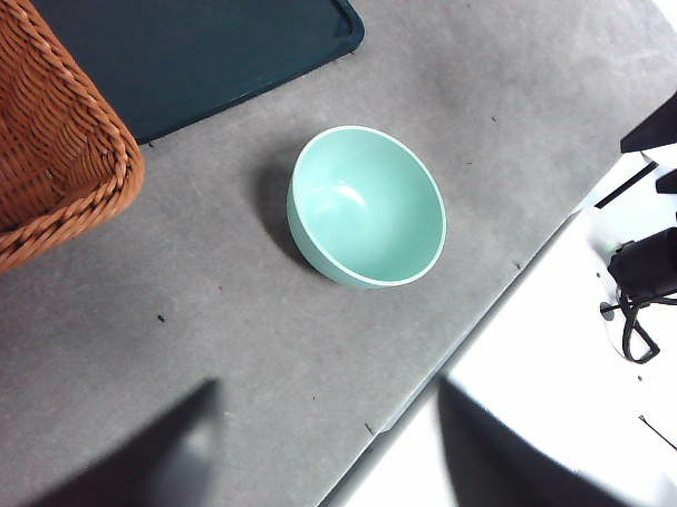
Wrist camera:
Alignment to the brown wicker basket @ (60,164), two components please: lateral and vertical. Roughly is fine. Answer: 0.16 m to the left / 0.02 m up
